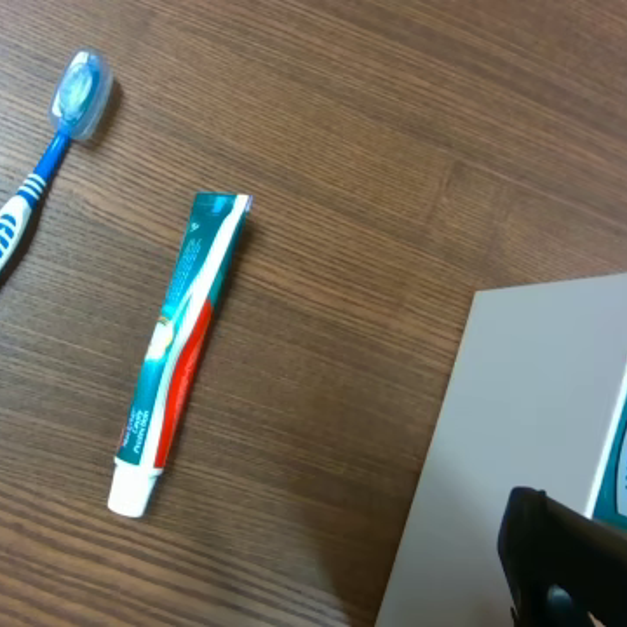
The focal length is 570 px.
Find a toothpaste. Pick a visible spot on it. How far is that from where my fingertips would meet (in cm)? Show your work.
Where the fingertips would meet: at (227, 515), depth: about 9.5 cm
Toothpaste: at (222, 209), depth: about 24.4 cm
Ahead = object depth - fingertip depth = 24.4 - 9.5 = 14.9 cm
Right of the fingertips: about -0.4 cm
Down from the fingertips: about -7.9 cm
Straight-line distance = sqrt(ahead^2 + right^2 + down^2) = sqrt(14.9^2 + (-0.4)^2 + (-7.9)^2) = 16.9 cm
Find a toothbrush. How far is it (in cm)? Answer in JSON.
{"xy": [79, 103], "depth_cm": 23.3}
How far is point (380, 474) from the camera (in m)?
0.27
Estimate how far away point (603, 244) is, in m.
0.30
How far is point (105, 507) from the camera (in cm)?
24.9
